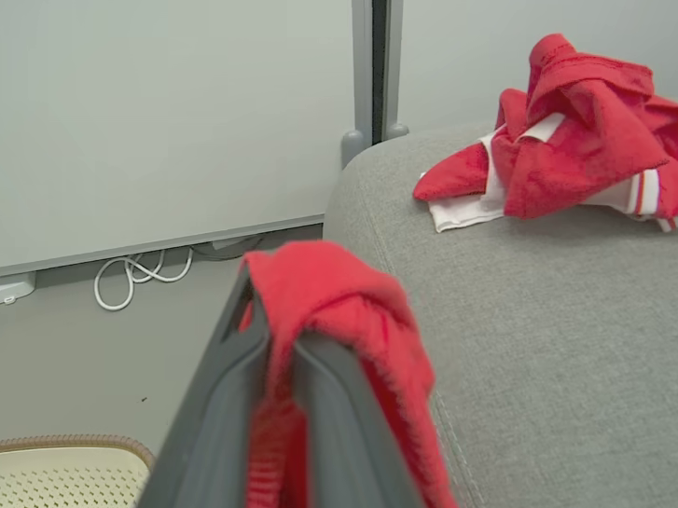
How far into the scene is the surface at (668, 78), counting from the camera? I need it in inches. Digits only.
32.8
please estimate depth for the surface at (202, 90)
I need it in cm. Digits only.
68.3
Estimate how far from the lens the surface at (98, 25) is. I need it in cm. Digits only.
59.4
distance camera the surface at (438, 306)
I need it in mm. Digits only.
314
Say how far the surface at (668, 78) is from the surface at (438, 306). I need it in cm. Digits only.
79.8
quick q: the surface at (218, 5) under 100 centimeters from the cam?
yep
